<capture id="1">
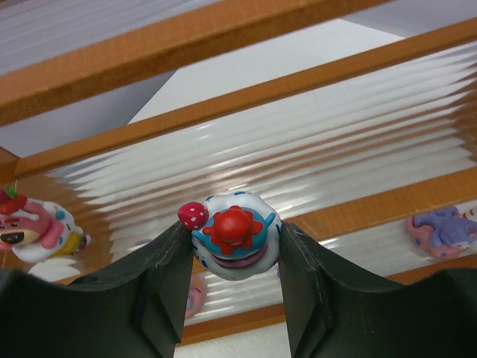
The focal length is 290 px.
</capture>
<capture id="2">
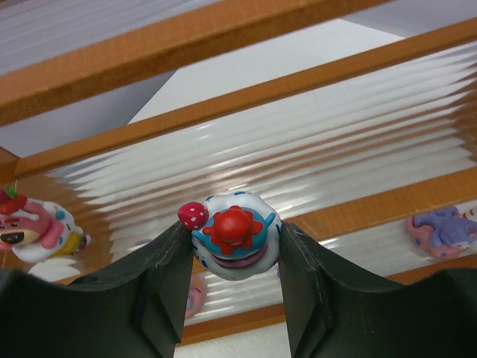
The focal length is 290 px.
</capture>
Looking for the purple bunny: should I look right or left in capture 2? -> right
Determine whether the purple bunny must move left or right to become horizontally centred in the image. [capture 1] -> left
